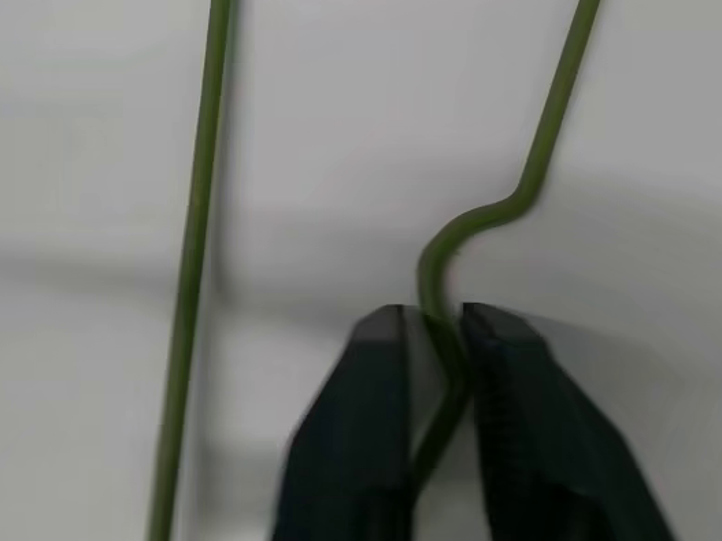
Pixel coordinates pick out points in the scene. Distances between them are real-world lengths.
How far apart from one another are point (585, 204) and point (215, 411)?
3.12 inches

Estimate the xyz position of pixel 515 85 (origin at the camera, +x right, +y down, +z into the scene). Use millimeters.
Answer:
(30, -36, 104)

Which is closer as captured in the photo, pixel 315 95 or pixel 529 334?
pixel 529 334

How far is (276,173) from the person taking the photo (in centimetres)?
10.7

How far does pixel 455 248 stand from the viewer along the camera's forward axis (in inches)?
3.94

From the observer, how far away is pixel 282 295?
105mm

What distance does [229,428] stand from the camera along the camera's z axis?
0.335 feet

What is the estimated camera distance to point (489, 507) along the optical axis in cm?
7.5

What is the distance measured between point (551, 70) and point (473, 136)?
0.02 metres

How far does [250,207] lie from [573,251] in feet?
0.20

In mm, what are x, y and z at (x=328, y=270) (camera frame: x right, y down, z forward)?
(-6, 0, 104)

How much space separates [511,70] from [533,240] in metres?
0.03

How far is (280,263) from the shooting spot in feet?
0.35

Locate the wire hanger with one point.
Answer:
[197, 218]

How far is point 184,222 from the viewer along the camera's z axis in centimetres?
10.9

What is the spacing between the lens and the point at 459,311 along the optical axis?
99 mm
